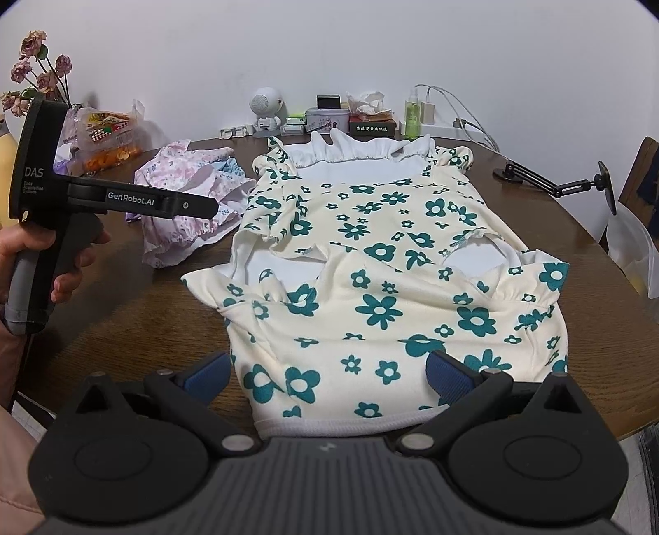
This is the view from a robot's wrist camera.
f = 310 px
- Report the depth value at the tissue box seen at (372, 127). [centimeters]
- 65.1 cm.
- Report the depth value at the spot at pixel (340, 78). [centimeters]
- 65.6 cm.
- Report the depth value at the table seen at (123, 312). [centimeters]
- 23.3 cm.
- Report the depth value at the cream floral dress seen at (370, 263). [centimeters]
- 22.5 cm.
- Report the depth value at the closed tin seen at (325, 119). [centimeters]
- 67.2 cm.
- Report the depth value at the spot at pixel (220, 201). [centimeters]
- 33.9 cm.
